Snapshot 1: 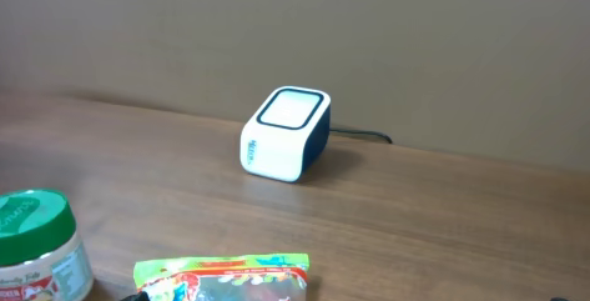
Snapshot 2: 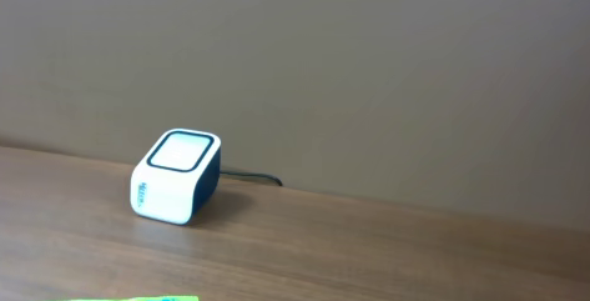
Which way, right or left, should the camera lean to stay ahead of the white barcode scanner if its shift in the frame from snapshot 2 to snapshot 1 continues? Right
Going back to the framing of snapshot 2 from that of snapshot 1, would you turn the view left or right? Right
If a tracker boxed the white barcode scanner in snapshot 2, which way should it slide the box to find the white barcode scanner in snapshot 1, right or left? Right
